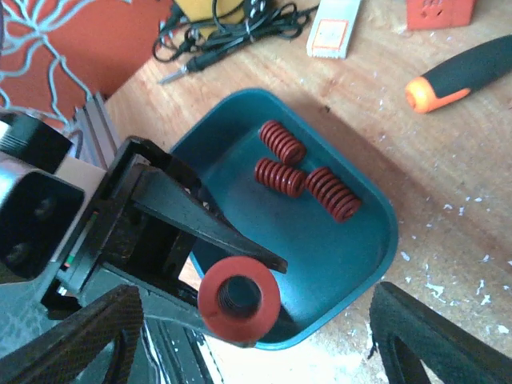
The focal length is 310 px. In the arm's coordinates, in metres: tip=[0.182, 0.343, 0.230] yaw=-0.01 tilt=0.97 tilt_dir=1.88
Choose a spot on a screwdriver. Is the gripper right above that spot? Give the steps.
Screwdriver: at (465, 74)
Going straight down, the gripper lands at: (276, 301)
Error right in the picture ≈ 0.121 m
Error up in the picture ≈ 0.197 m
Picture right, in the arm's axes = (cos(yaw), sin(yaw)) = (cos(-0.01), sin(-0.01)) = (1.000, -0.010)
Picture up, in the arm's axes = (-sin(yaw), cos(yaw)) = (0.010, 1.000)
Move = error right × picture right + error up × picture up = 0.121 × (1.000, -0.010) + 0.197 × (0.010, 1.000) = (0.123, 0.196) m
New position = tip + move = (0.182, 0.343) + (0.123, 0.196) = (0.305, 0.539) m
Length of the move = √(0.123² + 0.196²) = 0.231 m
Lined up (within 0.02 m)? 0.231 ≥ 0.02, so no
